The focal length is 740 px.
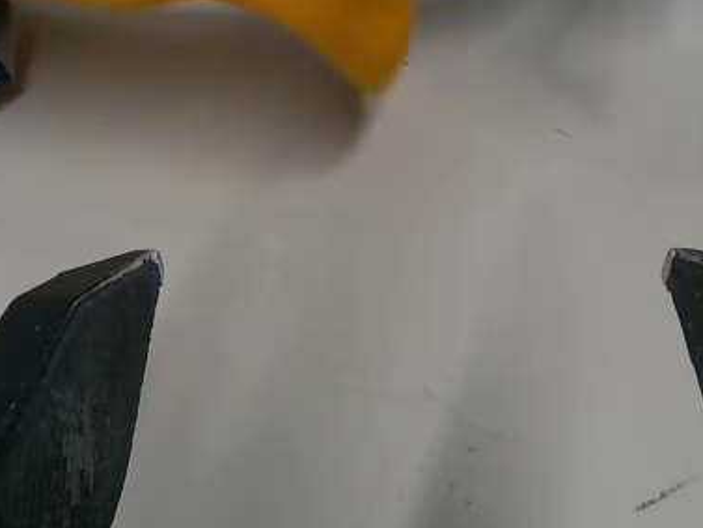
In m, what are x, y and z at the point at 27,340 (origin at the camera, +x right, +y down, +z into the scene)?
(-0.031, 0.007, 0.070)

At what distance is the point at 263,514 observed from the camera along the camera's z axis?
14.9 cm

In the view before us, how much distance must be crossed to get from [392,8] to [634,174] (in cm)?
9.1

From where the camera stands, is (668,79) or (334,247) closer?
(334,247)

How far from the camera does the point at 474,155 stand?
0.717ft

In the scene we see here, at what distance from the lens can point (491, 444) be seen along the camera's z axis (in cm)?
16.3

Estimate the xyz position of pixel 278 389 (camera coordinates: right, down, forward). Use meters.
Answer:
(-0.016, 0.027, 0.166)

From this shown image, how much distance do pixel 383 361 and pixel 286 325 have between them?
24mm

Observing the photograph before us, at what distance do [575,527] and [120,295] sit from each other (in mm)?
113

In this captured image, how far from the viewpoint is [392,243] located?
195 mm

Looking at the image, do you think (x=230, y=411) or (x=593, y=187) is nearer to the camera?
(x=230, y=411)

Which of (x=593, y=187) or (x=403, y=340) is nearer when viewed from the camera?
(x=403, y=340)

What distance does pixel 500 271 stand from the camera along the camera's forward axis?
0.193 metres

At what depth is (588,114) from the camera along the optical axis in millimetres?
236

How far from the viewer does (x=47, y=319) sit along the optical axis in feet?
0.238

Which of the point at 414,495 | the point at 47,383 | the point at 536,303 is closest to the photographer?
the point at 47,383

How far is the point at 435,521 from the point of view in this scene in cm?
15.2

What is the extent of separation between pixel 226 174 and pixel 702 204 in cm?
14.0

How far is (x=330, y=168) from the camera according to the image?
20.9 cm

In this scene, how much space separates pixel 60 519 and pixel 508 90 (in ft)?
0.667

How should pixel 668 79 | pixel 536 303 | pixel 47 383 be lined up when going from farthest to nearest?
1. pixel 668 79
2. pixel 536 303
3. pixel 47 383

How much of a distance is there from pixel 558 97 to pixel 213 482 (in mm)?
163

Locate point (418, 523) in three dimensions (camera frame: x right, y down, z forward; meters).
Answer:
(0.013, 0.052, 0.152)
